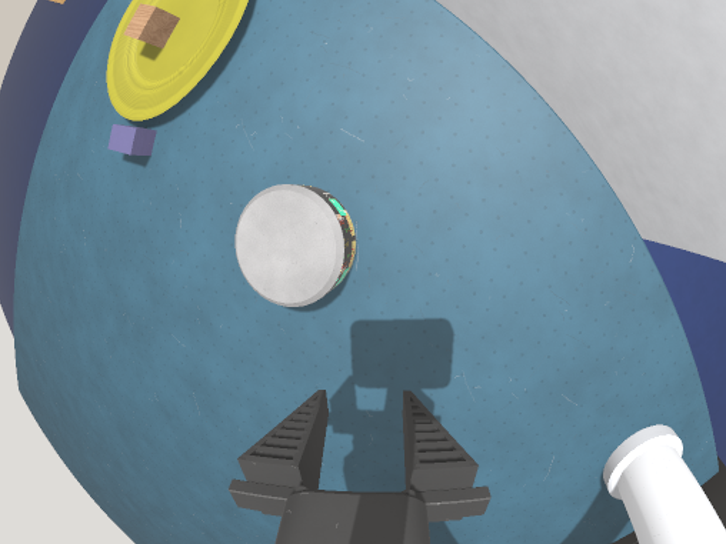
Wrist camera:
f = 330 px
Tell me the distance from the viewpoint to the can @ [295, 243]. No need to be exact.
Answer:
about 21 centimeters
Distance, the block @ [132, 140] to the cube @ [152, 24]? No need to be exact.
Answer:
about 12 centimeters
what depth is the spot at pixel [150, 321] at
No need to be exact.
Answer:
about 32 centimeters
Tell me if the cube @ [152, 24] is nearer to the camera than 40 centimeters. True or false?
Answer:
true
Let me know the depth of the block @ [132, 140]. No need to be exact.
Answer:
about 25 centimeters
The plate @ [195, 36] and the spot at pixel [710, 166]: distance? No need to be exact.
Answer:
about 78 centimeters
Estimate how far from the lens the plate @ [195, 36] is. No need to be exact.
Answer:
about 23 centimeters
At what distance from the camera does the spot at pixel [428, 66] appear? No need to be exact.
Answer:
about 20 centimeters
